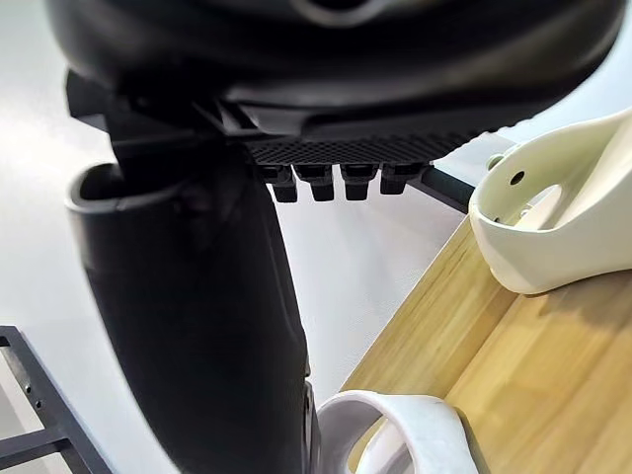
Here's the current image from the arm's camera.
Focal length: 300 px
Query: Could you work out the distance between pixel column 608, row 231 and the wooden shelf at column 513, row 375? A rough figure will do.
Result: 9 cm
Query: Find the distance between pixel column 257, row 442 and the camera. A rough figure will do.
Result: 7 cm
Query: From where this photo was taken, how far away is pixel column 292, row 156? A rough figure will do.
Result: 8 cm
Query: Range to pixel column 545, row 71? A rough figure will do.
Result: 5 cm
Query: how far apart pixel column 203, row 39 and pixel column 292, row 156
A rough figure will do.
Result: 4 cm
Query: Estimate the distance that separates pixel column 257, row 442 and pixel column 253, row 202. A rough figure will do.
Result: 5 cm
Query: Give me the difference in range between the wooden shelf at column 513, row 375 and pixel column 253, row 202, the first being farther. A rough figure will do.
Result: 10 cm
